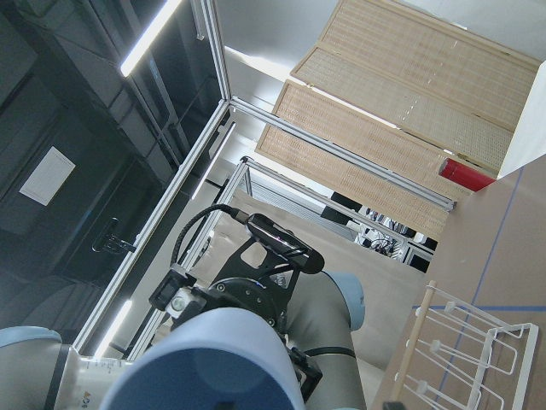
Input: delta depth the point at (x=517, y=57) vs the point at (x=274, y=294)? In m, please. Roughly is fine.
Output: Approximately 1.7 m.
